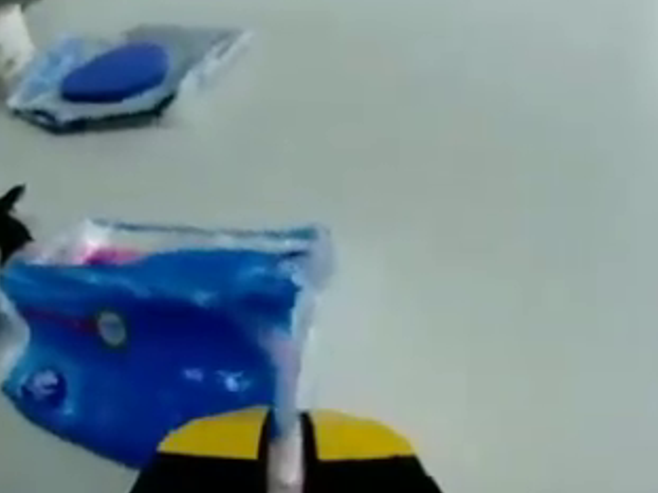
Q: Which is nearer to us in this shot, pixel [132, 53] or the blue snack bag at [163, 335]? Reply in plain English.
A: Between pixel [132, 53] and the blue snack bag at [163, 335], the lens is nearest to the blue snack bag at [163, 335].
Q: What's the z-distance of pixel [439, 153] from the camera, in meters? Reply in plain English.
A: Pixel [439, 153] appears at a camera distance of 0.220 meters.
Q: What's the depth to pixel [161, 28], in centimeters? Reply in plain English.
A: The camera sees pixel [161, 28] at a depth of 33.7 centimeters.
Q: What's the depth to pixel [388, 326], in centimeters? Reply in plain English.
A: Pixel [388, 326] appears at a camera distance of 16.8 centimeters.
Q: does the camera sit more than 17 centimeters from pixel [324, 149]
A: Yes.
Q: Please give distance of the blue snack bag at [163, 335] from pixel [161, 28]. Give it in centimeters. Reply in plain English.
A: The blue snack bag at [163, 335] and pixel [161, 28] are 30.2 centimeters apart.
